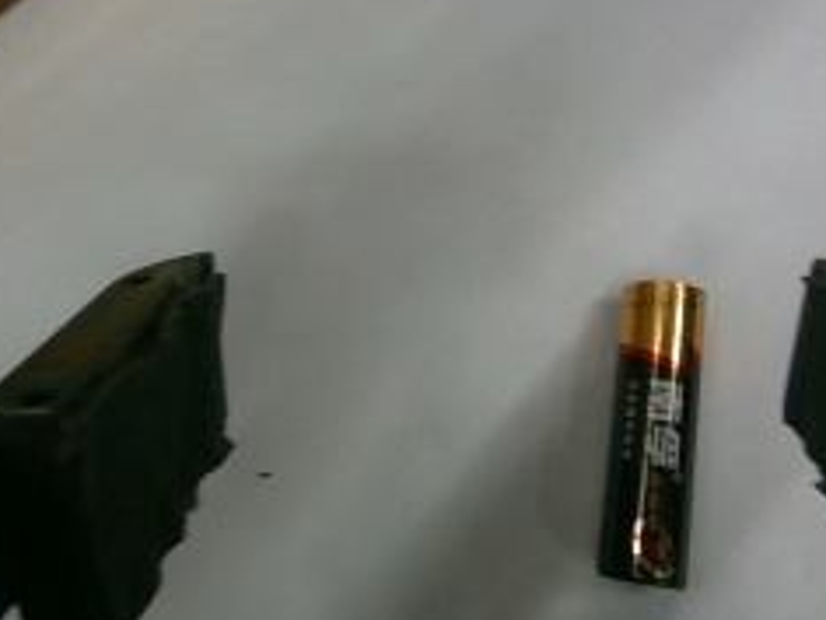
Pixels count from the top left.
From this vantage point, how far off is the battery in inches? Roughly 5.0 inches from the viewpoint.
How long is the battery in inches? around 1.9 inches
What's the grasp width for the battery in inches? Somewhere near 0.5 inches.
